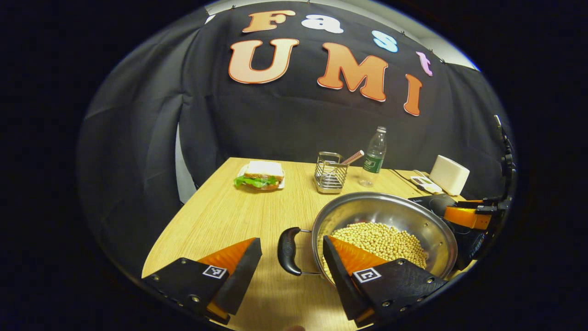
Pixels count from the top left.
Input: So how much further back is the surface at x=390, y=124 than the surface at x=336, y=248, then?
Output: Around 20.0 in, I think.
Input: Camera-to-surface at x=265, y=66 range?
Output: 19.5 in or so.
Input: What's farther from the viewpoint: the surface at x=337, y=82 or the surface at x=234, y=170?
Output: It's the surface at x=337, y=82.
Input: Please report the distance between the lens and the surface at x=298, y=171.
Output: It's roughly 20.6 in from the lens.
